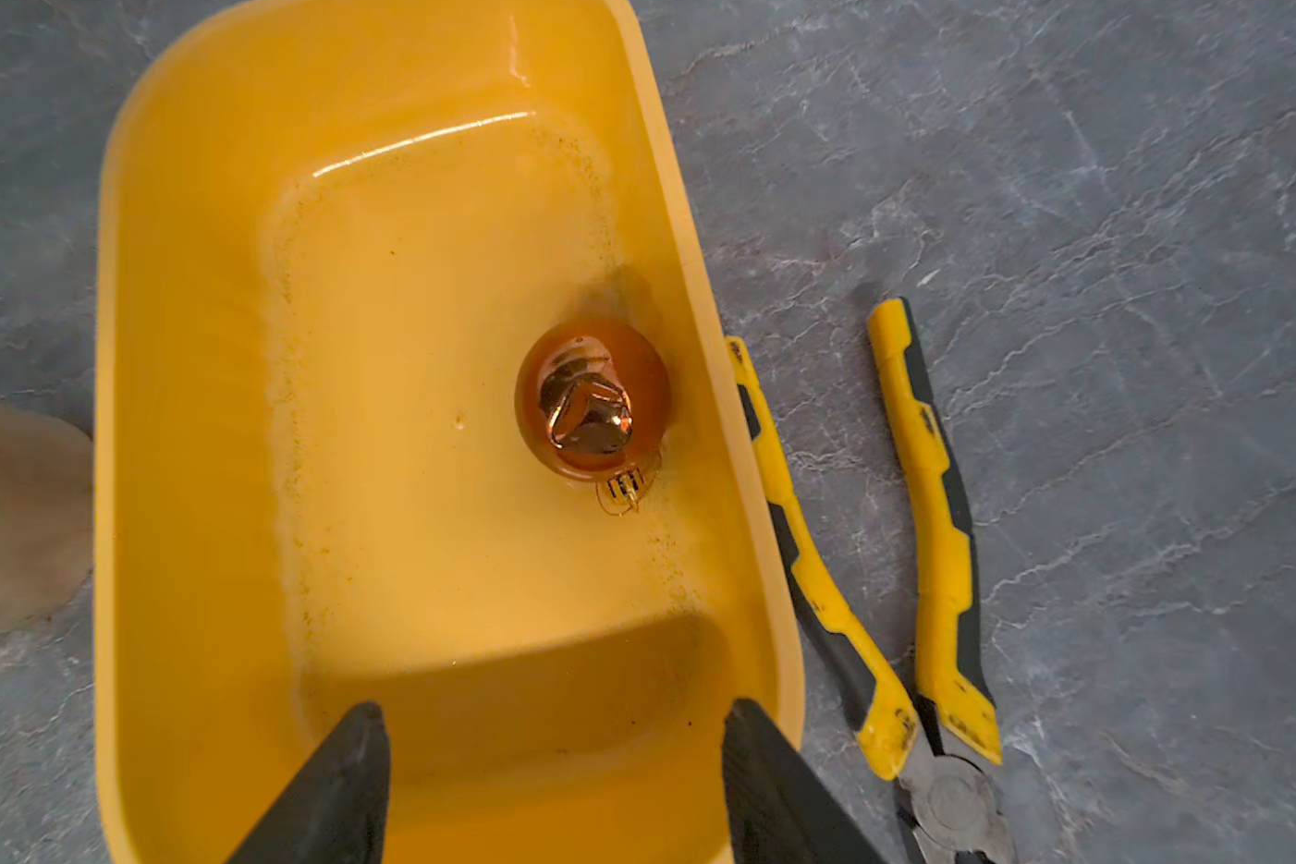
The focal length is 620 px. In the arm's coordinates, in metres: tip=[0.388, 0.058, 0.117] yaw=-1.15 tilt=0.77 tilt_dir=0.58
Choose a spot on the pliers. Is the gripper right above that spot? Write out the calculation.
Pliers: pixel (924, 589)
Spot straight below the gripper: (627, 679)
Error right in the picture ≈ 0.087 m
Error up in the picture ≈ 0.026 m
Picture right, in the arm's axes = (cos(yaw), sin(yaw)) = (cos(-1.15), sin(-1.15)) = (0.408, -0.913)
Picture up, in the arm's axes = (-sin(yaw), cos(yaw)) = (0.913, 0.408)
Move = error right × picture right + error up × picture up = 0.087 × (0.408, -0.913) + 0.026 × (0.913, 0.408) = (0.059, -0.069) m
Target = tip + move = (0.388, 0.058) + (0.059, -0.069) = (0.447, -0.011) m
Distance to move = √(0.059² + (-0.069)²) = 0.091 m
Lined up (within 0.02 m)? 0.091 ≥ 0.02, so no
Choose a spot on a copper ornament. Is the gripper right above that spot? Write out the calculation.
Copper ornament: pixel (592, 396)
Spot straight below the gripper: (627, 679)
Error right in the picture ≈ -0.006 m
Error up in the picture ≈ 0.073 m
Picture right, in the arm's axes = (cos(yaw), sin(yaw)) = (cos(-1.15), sin(-1.15)) = (0.408, -0.913)
Picture up, in the arm's axes = (-sin(yaw), cos(yaw)) = (0.913, 0.408)
Move = error right × picture right + error up × picture up = -0.006 × (0.408, -0.913) + 0.073 × (0.913, 0.408) = (0.064, 0.035) m
Target = tip + move = (0.388, 0.058) + (0.064, 0.035) = (0.452, 0.093) m
Distance to move = √(0.064² + 0.035²) = 0.073 m
Lined up (within 0.02 m)? 0.073 ≥ 0.02, so no
